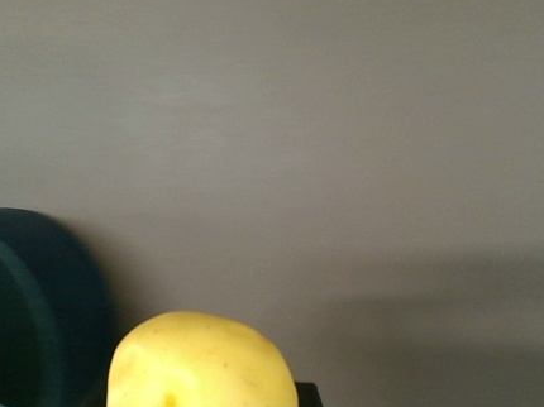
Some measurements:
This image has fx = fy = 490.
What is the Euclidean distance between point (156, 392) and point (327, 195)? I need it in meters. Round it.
0.20 meters

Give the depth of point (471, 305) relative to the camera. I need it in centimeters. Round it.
30 centimeters

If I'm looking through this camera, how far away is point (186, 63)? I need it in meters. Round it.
0.32 meters

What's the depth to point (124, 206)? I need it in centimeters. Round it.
33 centimeters

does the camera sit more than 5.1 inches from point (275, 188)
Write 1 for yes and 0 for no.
1

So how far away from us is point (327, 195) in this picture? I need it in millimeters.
307 millimeters

